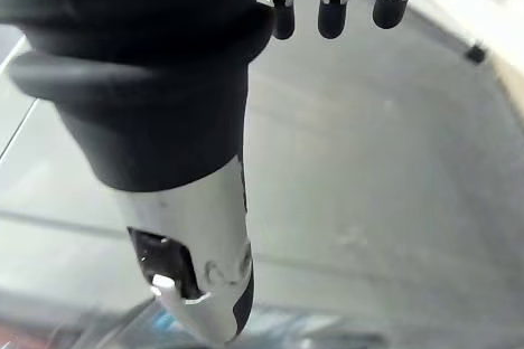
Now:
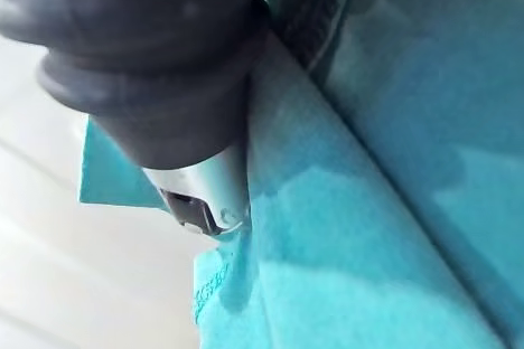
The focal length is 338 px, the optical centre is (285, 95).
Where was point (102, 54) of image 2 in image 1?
on the gripper
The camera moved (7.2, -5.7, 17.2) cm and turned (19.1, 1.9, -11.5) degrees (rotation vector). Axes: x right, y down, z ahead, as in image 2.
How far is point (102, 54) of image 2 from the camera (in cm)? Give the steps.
Same point in image 1: it moves with the camera, so can't triangulate
Depth by eye ≈ 7.0 cm
